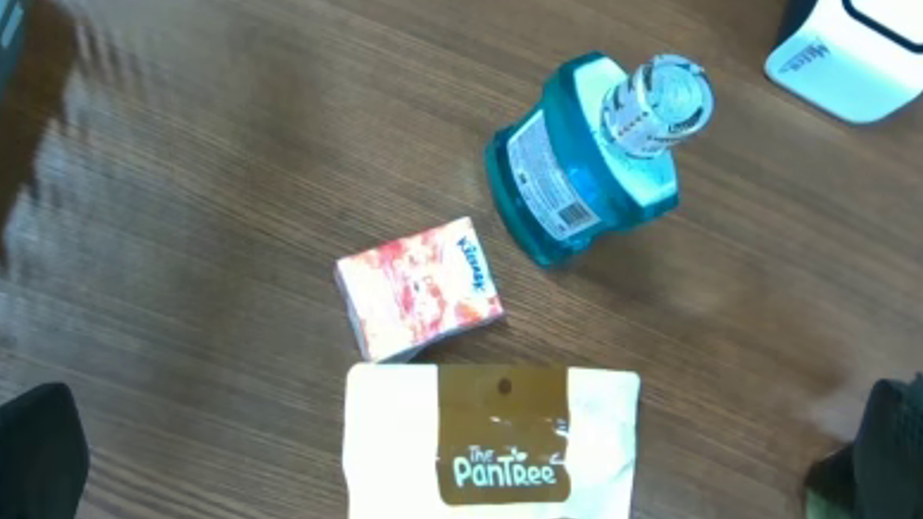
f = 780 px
Robot, how far forward along the tool axis is the blue mouthwash bottle from your fingertips? Answer in centimetres. Return JSON.

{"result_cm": 21.7}

Relative to the gripper, how far over to the left or right is the blue mouthwash bottle? Answer in centimetres. Return JSON. Positive means left.

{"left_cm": -4.3}

